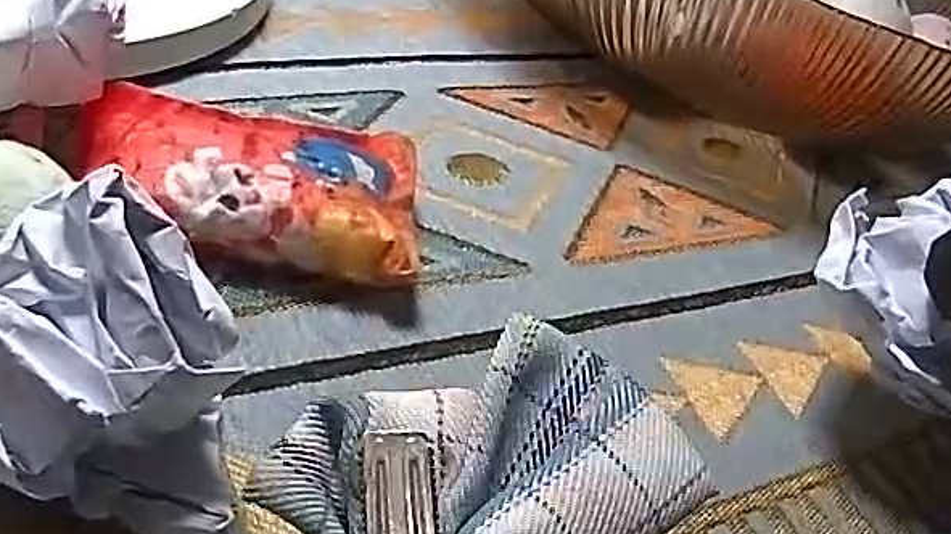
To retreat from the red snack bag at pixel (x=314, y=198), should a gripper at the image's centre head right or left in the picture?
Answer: right
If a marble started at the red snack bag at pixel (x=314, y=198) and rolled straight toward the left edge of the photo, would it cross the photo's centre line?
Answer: no
